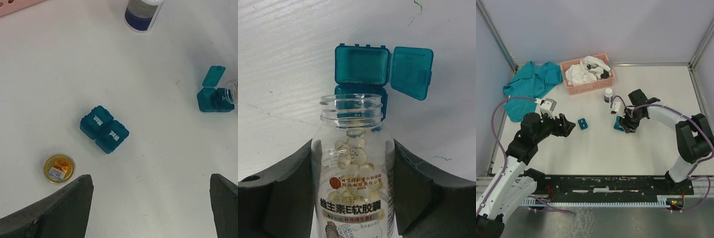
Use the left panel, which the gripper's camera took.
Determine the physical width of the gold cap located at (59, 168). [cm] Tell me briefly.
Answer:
Something like 3.6cm.
